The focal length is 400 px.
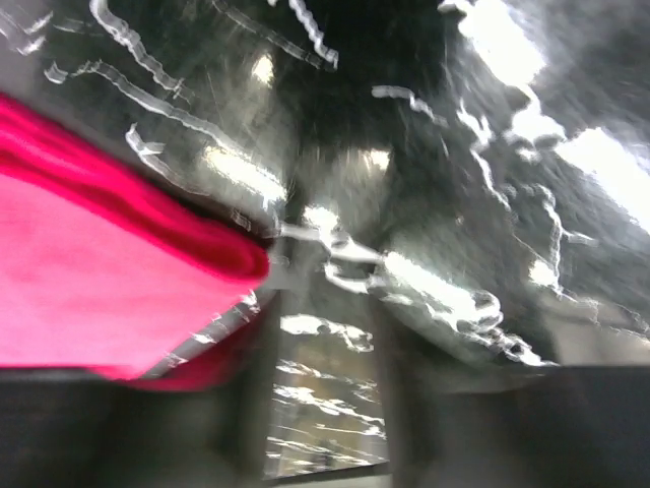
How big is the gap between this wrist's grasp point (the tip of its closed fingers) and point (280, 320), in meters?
0.040

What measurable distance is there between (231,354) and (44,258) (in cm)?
9.4

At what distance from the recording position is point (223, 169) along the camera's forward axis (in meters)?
0.114

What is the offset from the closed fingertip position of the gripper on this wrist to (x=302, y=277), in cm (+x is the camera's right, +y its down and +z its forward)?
(-0.9, -0.8, 0.4)

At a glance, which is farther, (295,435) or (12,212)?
(295,435)

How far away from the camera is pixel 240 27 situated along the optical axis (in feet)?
0.271

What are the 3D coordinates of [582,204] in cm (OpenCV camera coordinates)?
(7.2, -1.2, 11.2)

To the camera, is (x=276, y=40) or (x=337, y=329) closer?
(x=276, y=40)

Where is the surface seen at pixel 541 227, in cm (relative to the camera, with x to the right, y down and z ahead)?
(6.5, -0.6, 12.1)

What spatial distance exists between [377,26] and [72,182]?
0.307 feet

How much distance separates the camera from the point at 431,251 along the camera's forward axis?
5.27 inches

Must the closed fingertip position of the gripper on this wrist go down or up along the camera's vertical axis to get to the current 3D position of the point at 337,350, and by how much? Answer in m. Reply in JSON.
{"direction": "down", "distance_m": 0.032}

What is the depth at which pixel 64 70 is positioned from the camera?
0.094 m

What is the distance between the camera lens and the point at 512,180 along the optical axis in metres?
0.107

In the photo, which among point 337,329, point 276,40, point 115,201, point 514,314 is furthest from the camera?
point 337,329

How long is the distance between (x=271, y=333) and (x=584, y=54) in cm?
15.9

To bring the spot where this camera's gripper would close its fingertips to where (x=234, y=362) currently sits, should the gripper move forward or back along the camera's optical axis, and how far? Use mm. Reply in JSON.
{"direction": "back", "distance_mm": 49}

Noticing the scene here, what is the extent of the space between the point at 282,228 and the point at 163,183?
0.039m

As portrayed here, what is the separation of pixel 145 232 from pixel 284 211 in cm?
4.5

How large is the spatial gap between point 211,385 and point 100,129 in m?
0.075

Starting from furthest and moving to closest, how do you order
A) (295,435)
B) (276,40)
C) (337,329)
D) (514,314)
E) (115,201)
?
(295,435), (337,329), (514,314), (115,201), (276,40)

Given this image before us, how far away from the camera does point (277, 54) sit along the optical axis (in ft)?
0.284

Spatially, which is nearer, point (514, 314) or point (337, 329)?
point (514, 314)

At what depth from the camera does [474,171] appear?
0.106 meters

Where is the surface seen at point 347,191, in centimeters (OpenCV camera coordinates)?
(0.5, -1.7, 11.6)

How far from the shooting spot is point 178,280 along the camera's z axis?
14.6 centimetres

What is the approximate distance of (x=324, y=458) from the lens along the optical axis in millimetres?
406
